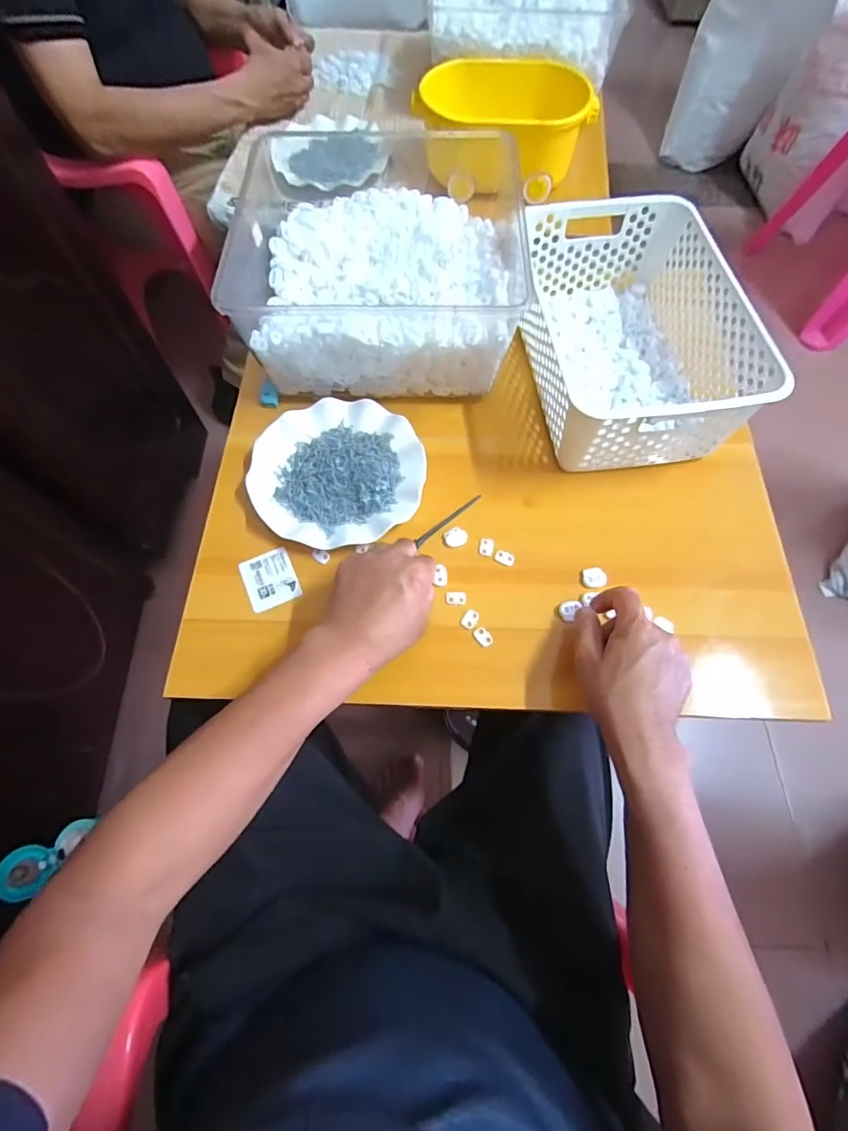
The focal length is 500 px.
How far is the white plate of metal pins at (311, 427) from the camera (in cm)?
54.0
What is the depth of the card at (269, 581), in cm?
50.6
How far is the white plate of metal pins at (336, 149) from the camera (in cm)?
78.0
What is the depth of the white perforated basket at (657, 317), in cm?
56.6
